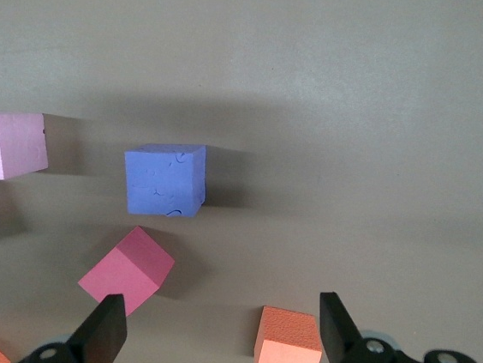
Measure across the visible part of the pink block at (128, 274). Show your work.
True span ≈ 5.8 cm
Edges: (107, 253), (150, 295)
Span in the image = √((150 − 107)² + (295 − 253)²) = 60 px
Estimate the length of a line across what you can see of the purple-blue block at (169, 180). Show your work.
True span ≈ 7.3 cm
Edges: (127, 180), (204, 180)
Span in the image = 204 − 127 = 77 px
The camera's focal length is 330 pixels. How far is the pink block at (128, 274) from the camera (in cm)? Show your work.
Depth = focal length × true span ÷ span in the image = 330 × 5.8 ÷ 60 = 31.9 cm
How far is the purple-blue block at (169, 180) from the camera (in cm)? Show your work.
Depth = focal length × true span ÷ span in the image = 330 × 7.3 ÷ 77 = 31.3 cm
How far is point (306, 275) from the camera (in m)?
0.37
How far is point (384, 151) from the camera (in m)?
0.34
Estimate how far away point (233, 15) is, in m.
0.32
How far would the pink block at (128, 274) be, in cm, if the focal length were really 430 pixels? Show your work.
Depth = focal length × true span ÷ span in the image = 430 × 5.8 ÷ 60 = 41.6 cm
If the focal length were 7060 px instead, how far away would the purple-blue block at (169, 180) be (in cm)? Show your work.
Depth = focal length × true span ÷ span in the image = 7060 × 7.3 ÷ 77 = 669.3 cm
